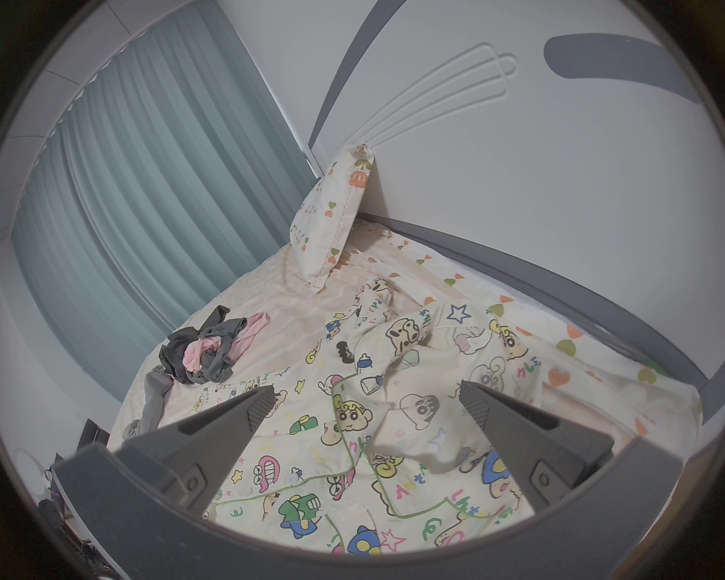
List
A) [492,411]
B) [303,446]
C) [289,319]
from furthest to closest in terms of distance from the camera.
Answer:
[289,319]
[303,446]
[492,411]

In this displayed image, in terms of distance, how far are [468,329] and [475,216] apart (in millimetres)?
188

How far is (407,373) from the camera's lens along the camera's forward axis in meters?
0.231

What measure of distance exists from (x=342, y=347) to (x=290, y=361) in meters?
0.125

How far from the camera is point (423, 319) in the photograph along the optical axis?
0.220m

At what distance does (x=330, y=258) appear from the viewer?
0.524 m

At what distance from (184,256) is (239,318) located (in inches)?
43.18

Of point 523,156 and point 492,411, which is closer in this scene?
point 492,411

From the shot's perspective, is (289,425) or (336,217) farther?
(336,217)

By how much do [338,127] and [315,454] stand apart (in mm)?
747

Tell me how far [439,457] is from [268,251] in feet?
5.067

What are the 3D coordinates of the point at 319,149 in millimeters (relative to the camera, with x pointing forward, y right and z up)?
(788, -200, 657)

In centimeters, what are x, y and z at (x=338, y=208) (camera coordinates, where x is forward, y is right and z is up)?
(49.2, -6.1, 21.3)

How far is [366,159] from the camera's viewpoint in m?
0.443

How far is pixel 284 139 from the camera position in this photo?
1.118m

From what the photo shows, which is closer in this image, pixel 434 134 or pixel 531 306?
pixel 531 306

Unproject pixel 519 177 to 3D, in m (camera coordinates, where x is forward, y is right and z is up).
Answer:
(0.169, 0.182, 0.130)

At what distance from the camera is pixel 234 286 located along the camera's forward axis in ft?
3.263

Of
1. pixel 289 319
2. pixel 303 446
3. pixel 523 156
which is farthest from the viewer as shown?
pixel 289 319

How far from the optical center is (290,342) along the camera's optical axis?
1.248 ft

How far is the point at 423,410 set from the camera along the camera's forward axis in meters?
0.184

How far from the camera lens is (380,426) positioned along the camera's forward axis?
0.621ft

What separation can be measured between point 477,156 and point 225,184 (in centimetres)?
149.0
